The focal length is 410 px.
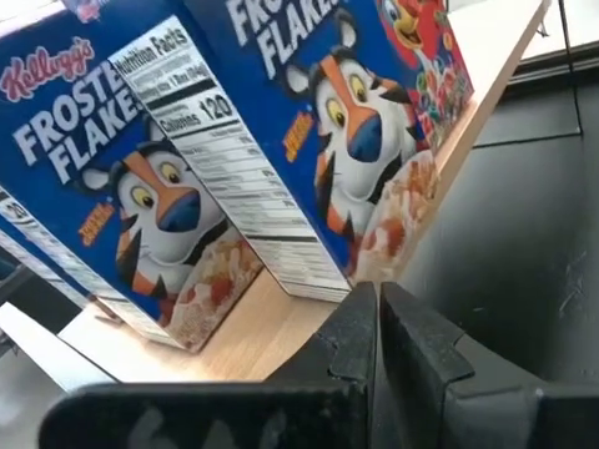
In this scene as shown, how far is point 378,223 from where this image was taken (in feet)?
0.486

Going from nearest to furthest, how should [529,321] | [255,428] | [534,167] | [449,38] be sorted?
[255,428] → [449,38] → [529,321] → [534,167]

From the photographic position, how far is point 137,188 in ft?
0.500

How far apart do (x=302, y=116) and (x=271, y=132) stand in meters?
0.014

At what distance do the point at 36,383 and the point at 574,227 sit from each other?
2854 millimetres

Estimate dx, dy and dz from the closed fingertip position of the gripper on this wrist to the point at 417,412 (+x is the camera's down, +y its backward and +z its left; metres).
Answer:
(0.013, 0.038, 0.000)

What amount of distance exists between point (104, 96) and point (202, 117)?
57mm

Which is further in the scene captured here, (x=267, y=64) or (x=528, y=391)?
(x=267, y=64)

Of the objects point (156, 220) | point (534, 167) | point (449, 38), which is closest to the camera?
point (156, 220)

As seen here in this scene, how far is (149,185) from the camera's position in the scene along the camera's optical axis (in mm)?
155

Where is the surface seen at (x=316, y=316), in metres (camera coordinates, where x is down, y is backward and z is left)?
(0.033, -0.148, -0.007)

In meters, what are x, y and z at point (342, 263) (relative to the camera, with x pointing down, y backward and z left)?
(0.013, -0.135, -0.015)

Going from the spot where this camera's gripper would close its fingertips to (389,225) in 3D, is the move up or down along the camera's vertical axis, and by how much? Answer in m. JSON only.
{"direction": "up", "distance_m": 0.020}

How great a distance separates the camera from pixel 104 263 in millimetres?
143

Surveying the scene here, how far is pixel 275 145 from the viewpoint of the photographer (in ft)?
0.372

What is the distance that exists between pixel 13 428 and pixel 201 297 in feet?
8.764

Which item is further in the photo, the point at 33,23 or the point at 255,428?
the point at 33,23

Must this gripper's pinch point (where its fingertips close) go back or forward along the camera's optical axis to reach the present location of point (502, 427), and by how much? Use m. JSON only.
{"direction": "back", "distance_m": 0.067}

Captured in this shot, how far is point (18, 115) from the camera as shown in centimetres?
12.9

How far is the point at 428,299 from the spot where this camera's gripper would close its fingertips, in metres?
0.226

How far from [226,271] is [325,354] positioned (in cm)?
11.7

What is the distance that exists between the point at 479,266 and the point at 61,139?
287mm

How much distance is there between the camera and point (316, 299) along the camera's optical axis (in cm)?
15.5

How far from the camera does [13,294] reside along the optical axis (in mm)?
2103

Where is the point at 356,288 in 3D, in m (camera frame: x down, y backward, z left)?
(0.016, -0.098, -0.014)

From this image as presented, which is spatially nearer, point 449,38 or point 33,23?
point 33,23

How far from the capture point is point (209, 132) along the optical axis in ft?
0.375
